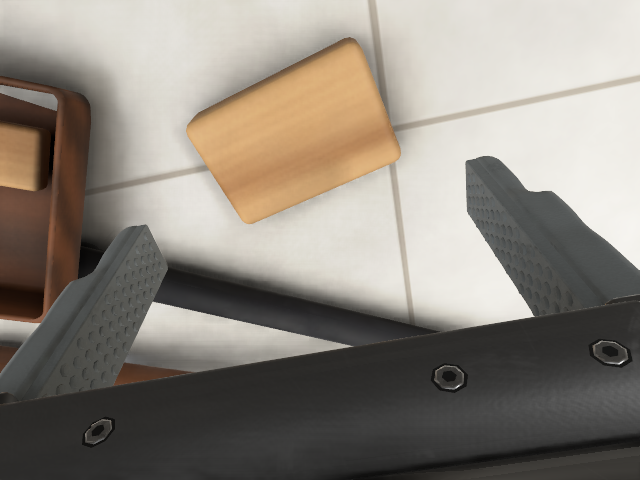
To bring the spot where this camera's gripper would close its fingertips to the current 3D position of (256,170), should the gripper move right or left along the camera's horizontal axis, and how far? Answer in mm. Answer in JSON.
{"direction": "left", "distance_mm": 26}

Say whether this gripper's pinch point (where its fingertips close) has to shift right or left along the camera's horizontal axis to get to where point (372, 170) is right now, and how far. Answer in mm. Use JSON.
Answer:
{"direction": "right", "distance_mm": 31}

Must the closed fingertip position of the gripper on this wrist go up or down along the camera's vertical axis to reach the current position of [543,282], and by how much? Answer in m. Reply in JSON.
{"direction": "down", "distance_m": 0.018}

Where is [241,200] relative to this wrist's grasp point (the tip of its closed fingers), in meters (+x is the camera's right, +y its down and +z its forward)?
(-0.035, -0.012, 0.067)

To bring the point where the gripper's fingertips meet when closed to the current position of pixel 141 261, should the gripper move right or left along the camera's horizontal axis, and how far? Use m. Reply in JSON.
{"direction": "left", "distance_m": 0.055}

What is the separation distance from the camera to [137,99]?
213mm

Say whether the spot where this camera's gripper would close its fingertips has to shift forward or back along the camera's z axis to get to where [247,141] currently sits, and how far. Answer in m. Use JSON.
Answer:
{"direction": "forward", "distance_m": 0.051}

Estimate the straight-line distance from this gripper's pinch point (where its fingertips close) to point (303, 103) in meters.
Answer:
0.07

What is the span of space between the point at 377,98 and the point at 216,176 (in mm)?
86

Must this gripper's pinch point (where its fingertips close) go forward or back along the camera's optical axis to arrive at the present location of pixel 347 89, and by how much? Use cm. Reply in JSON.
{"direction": "forward", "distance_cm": 4.0}

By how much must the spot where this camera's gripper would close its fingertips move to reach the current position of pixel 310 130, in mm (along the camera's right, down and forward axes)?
(0, -43, 49)

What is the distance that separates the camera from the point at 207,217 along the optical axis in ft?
0.81

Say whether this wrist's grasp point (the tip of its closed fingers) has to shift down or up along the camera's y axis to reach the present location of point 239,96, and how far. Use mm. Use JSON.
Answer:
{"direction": "up", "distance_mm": 58}

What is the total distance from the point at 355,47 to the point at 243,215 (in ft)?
0.32

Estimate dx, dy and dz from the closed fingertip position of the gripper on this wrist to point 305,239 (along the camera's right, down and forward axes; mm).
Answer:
(-4, 8, 104)

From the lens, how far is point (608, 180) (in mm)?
241

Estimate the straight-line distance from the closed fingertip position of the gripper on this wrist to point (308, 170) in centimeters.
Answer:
6.5

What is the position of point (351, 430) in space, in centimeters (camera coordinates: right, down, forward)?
(0.4, 2.4, 5.4)

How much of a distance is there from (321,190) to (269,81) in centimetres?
5.7

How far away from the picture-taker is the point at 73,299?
11.8 cm
